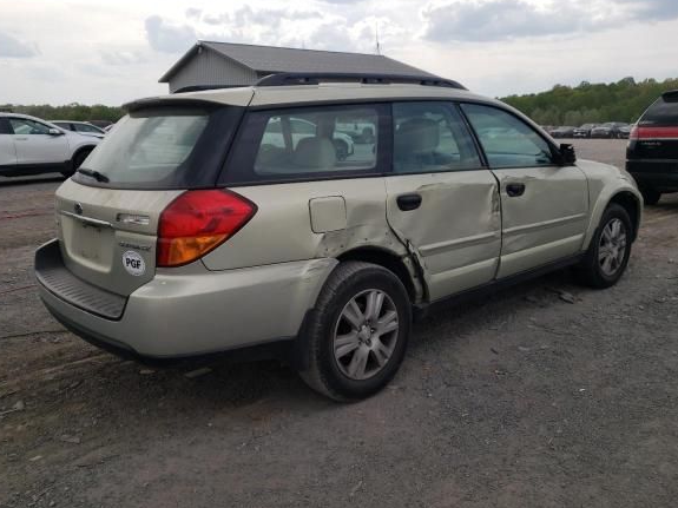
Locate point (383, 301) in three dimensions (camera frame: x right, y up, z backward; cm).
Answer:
(24, -25, -328)

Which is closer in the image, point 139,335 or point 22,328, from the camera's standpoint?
point 139,335

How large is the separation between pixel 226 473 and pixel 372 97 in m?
2.08

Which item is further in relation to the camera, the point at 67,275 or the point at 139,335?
the point at 67,275

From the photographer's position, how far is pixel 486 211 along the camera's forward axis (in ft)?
12.5

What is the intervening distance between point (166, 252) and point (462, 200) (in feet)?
5.92

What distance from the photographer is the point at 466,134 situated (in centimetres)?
388

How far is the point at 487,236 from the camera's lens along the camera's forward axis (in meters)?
3.83

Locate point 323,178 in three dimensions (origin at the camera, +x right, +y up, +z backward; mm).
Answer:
(-76, 376, -3072)

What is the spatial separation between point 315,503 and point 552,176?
2.92m

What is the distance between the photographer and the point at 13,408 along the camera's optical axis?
3245 millimetres

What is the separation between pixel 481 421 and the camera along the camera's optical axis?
9.91 feet

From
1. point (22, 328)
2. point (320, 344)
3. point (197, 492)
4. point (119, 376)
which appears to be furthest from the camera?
point (22, 328)

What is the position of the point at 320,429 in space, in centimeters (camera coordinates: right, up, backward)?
(-9, -85, -300)

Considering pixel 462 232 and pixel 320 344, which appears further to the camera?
pixel 462 232

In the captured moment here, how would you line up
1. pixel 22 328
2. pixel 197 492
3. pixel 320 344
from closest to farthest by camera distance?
pixel 197 492
pixel 320 344
pixel 22 328

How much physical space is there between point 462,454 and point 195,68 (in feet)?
115

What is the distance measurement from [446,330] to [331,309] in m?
1.49

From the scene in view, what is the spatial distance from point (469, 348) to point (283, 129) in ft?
6.10

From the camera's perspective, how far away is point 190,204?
268cm

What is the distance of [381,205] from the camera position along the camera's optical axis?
3225 mm

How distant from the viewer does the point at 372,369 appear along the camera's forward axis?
130 inches

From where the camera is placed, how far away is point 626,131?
158 feet
